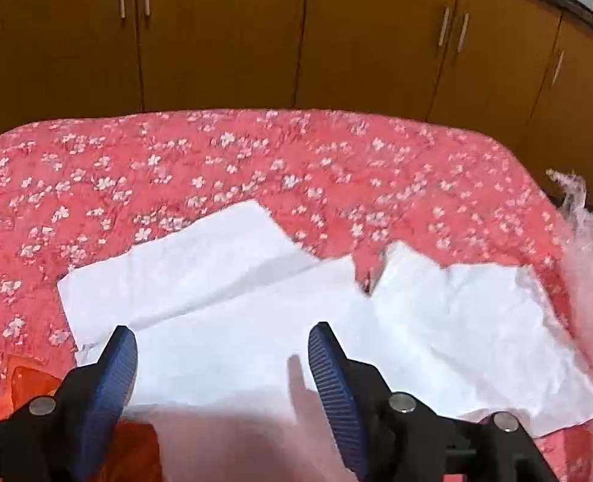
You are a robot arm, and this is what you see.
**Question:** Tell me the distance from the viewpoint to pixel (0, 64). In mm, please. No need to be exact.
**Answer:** 655 mm.

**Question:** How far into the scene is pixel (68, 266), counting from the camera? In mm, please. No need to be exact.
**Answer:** 175 mm.

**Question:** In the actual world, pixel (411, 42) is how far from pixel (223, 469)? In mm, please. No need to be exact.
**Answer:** 936 mm.

